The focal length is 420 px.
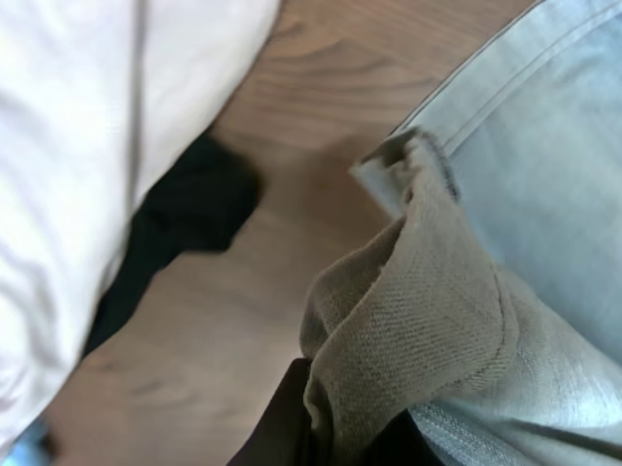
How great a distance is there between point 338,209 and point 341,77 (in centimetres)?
8.8

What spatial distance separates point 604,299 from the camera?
280mm

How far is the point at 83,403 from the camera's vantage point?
345mm

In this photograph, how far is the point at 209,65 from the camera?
26.1 cm

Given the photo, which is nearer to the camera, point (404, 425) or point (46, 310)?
point (404, 425)

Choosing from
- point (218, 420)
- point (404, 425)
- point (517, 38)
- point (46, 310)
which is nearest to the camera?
point (404, 425)

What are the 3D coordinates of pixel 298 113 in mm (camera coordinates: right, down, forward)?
(-8, -81, 286)

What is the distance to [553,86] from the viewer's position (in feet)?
0.86

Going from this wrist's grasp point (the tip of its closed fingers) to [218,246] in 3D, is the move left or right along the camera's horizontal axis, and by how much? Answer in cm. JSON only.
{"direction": "left", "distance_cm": 6.8}

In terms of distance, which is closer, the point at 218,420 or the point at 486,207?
the point at 486,207

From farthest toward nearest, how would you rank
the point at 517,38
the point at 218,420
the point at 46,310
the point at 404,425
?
the point at 218,420 → the point at 46,310 → the point at 517,38 → the point at 404,425

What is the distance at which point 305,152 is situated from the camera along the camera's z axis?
0.29 m

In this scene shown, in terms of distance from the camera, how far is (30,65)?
0.831 ft

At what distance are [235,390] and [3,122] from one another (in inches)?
9.25

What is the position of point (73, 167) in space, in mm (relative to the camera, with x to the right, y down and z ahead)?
(-145, -40, 267)

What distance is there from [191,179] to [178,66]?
0.225 feet

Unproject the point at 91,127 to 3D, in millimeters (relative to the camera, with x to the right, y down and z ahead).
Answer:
(-130, -63, 259)

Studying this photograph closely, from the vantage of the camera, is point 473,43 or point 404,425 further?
point 473,43

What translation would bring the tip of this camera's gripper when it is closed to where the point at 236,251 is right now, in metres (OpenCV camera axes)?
(-0.059, -0.020, 0.213)

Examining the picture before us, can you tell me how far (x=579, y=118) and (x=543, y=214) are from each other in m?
0.07

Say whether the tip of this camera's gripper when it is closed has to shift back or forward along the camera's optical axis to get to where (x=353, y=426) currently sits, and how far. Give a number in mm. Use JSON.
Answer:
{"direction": "back", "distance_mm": 23}

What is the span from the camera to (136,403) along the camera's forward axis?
0.34 metres

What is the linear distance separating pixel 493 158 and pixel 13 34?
0.30m

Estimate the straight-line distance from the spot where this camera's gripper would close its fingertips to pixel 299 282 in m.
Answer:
0.21

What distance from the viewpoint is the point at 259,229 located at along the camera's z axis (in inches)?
11.94

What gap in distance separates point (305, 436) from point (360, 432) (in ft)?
0.04

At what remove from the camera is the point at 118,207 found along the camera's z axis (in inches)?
10.81
